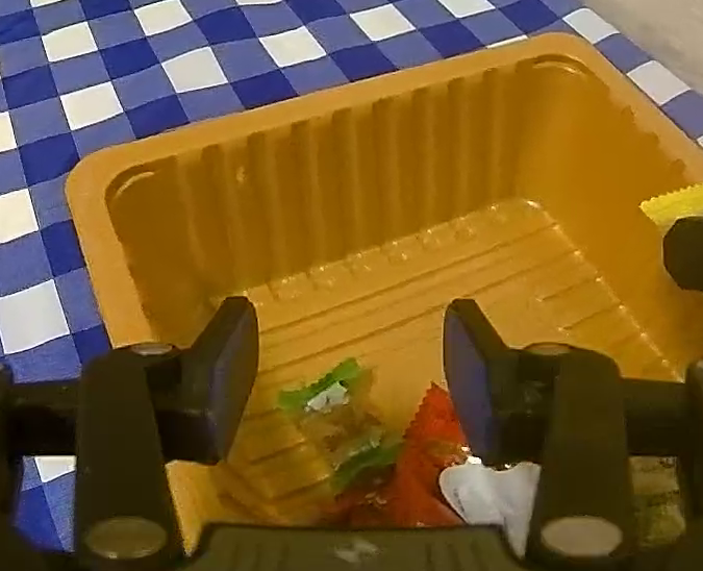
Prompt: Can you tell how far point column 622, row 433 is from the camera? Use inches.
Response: Close to 3 inches.

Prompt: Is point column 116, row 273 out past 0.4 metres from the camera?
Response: No

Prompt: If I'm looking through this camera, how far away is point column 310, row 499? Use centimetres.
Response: Around 25 centimetres.

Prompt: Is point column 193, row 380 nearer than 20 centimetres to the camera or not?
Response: Yes

